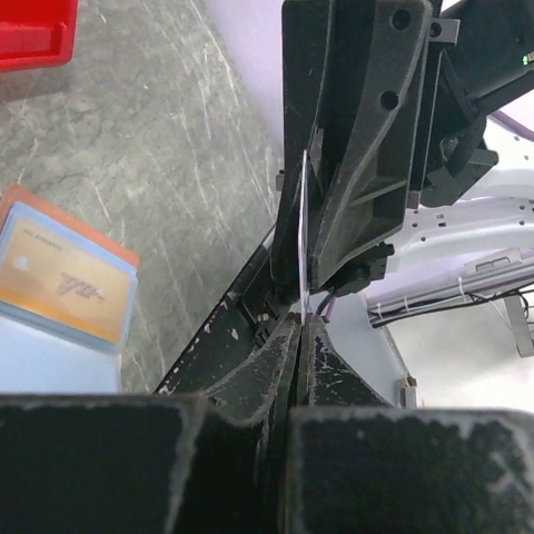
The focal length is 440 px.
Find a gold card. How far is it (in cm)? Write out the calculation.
Position in the image: (48, 277)
Edge pixels: (4, 255), (127, 303)
Size in pixels = sqrt((127 - 4)^2 + (303 - 255)^2) = 132 px
Actual size: about 8.4 cm
Depth = focal length * actual size / size in pixels = 440 * 8.4 / 132 = 28.0 cm
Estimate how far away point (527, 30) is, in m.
0.232
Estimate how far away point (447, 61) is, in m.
0.250
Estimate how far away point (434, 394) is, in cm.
115.3
